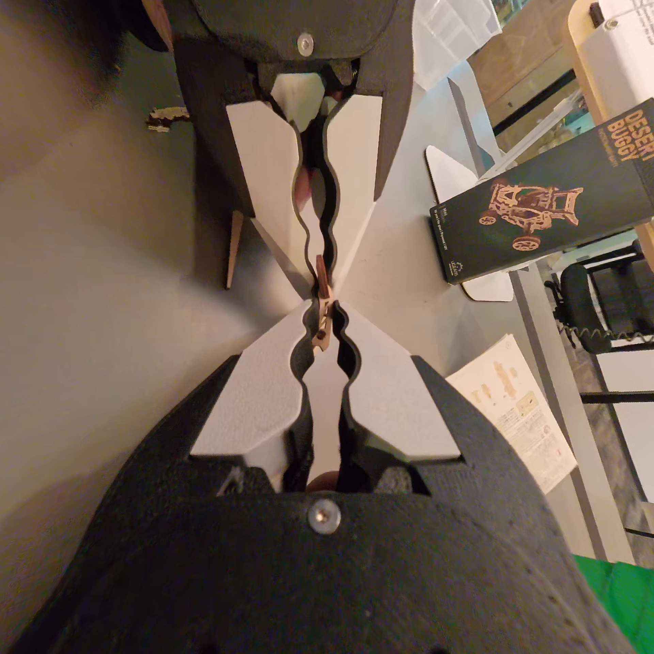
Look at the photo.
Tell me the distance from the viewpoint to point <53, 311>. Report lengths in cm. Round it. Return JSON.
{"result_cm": 11}

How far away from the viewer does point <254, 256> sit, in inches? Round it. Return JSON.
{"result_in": 7}

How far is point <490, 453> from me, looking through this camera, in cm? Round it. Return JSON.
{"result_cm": 6}

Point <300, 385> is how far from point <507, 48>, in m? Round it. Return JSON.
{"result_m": 3.85}

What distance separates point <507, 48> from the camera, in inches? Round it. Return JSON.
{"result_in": 97}

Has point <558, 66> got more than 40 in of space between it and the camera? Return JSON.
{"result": true}

